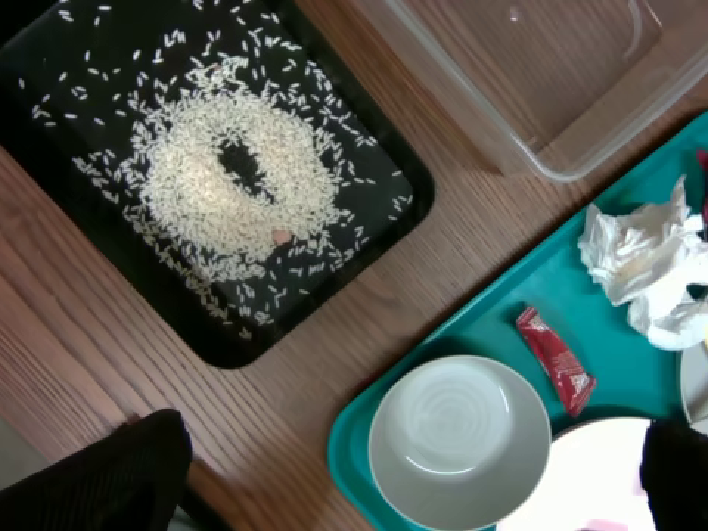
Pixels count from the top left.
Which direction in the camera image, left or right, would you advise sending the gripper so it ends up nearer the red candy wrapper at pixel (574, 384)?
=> right
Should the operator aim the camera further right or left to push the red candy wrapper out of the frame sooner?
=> left
